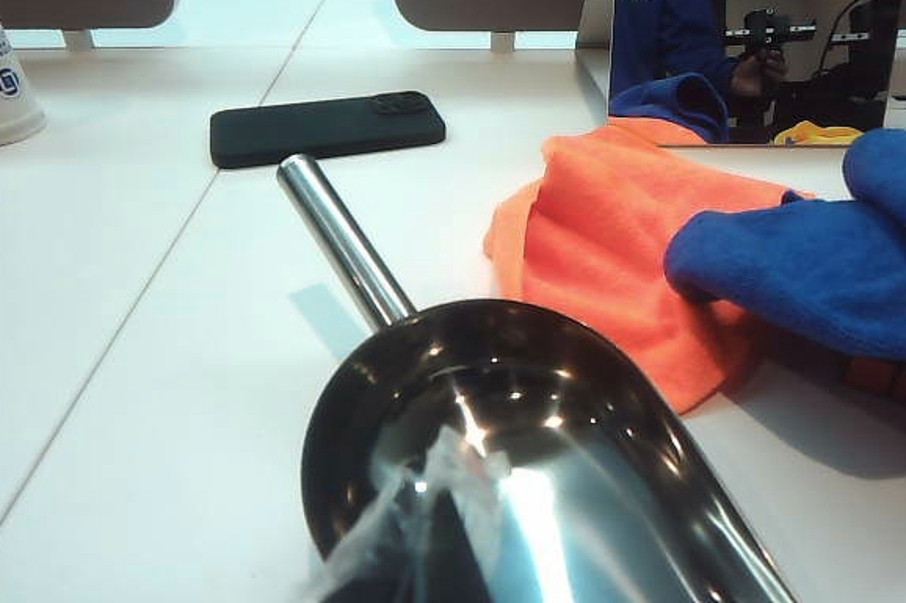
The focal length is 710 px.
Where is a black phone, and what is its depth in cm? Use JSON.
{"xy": [250, 137], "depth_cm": 49.9}
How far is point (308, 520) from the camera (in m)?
0.200
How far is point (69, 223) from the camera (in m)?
0.418
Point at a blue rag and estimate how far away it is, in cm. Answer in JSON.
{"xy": [685, 97], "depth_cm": 50.8}
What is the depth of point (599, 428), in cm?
24.2
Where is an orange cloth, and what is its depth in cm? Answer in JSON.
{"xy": [577, 243], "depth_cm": 36.9}
